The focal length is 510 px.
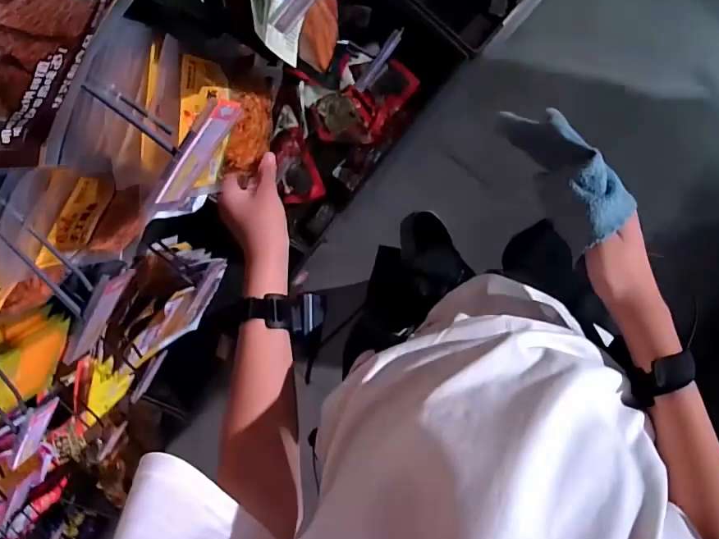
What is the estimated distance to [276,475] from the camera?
1.361ft

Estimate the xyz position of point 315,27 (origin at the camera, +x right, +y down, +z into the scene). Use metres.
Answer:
(-0.041, -0.272, 0.517)

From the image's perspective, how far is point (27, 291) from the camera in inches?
23.43

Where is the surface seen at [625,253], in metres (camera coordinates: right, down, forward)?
(0.212, -0.020, 0.364)

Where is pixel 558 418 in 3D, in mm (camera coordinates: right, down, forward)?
(126, 88, 288)

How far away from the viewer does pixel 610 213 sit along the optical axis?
0.365 m

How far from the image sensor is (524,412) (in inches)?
11.52

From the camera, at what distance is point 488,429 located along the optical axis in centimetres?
28.4

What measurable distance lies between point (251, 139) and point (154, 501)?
0.388 meters

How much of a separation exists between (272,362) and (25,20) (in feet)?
1.197

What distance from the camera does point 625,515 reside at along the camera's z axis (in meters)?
0.236

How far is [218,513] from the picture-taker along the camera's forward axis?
0.978 ft

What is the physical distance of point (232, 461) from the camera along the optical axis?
41.2 cm

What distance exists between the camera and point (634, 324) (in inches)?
14.55
